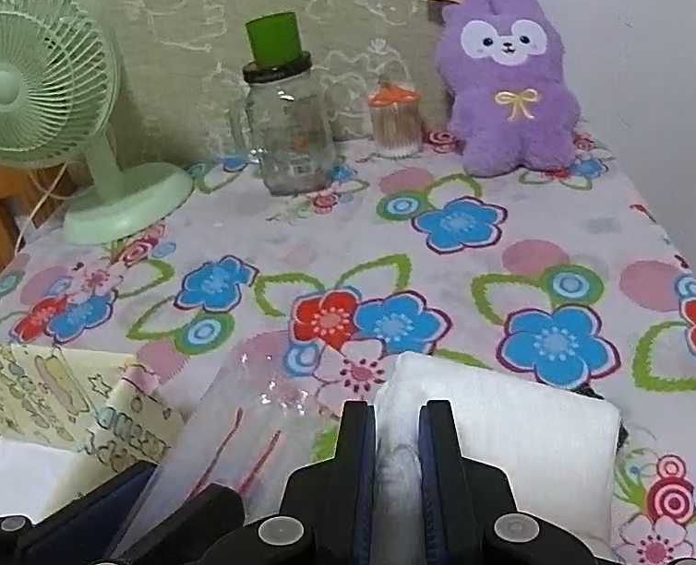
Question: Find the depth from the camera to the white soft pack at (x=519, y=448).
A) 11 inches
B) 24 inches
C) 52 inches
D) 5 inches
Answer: D) 5 inches

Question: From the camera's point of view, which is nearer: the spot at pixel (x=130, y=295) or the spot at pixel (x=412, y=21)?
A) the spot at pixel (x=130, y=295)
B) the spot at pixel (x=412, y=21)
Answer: A) the spot at pixel (x=130, y=295)

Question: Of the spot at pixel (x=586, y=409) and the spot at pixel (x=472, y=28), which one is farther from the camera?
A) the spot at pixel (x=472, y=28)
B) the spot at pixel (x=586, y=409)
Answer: A) the spot at pixel (x=472, y=28)

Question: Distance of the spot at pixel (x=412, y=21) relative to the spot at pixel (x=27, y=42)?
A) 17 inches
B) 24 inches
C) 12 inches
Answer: A) 17 inches

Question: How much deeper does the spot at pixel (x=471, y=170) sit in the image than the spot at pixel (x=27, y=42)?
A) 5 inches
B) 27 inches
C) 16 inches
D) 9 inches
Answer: A) 5 inches

